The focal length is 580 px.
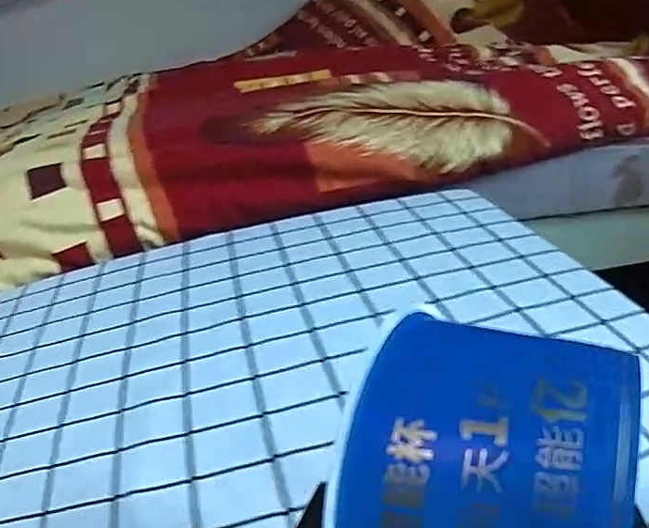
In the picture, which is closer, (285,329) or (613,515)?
(613,515)

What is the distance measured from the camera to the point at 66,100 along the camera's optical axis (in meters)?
1.377

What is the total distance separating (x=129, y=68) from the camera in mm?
1884

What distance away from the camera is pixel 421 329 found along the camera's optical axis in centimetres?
10.8

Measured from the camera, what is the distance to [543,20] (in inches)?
53.07

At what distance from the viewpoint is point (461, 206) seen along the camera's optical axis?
22.74 inches

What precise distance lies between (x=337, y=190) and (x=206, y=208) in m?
0.142

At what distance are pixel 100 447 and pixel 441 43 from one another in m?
1.288

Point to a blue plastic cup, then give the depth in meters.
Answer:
(495,473), 0.086 meters

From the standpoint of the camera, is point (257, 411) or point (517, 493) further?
point (257, 411)

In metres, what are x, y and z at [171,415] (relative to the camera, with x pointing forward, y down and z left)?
(0.331, 0.087, 0.095)

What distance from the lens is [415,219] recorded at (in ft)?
1.837

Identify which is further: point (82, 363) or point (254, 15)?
point (254, 15)

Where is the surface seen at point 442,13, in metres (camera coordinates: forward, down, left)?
(1.362, -0.652, -0.268)

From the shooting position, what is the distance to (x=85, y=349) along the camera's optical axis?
423mm

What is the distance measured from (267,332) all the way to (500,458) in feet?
1.063

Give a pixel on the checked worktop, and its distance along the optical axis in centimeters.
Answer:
[16, 463], 30.9 centimeters

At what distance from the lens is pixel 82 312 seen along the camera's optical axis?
0.482 meters

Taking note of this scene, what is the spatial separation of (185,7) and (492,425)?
207.2 cm
